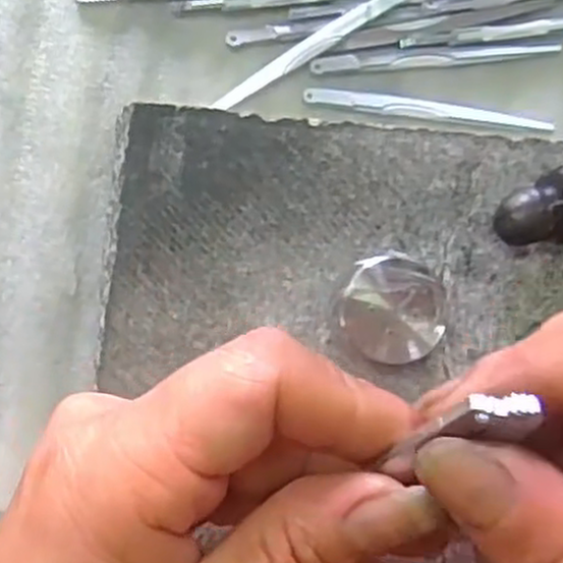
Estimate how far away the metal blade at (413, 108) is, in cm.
31.3
